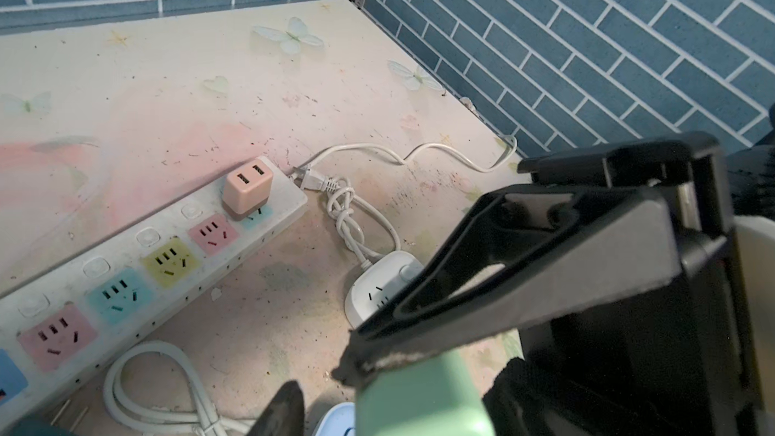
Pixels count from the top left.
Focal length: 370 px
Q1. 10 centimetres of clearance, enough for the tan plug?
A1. Yep

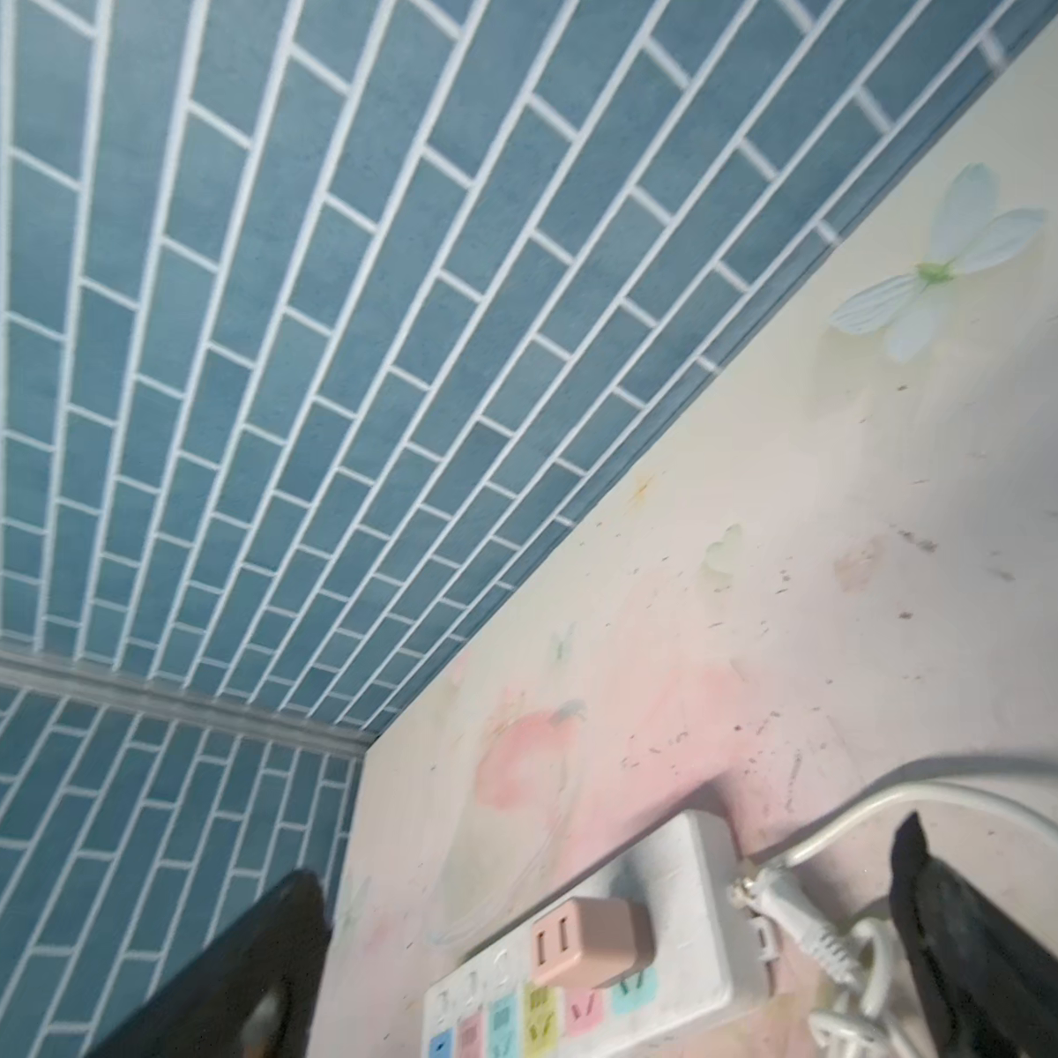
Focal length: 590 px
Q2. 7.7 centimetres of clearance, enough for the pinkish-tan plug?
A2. Yep

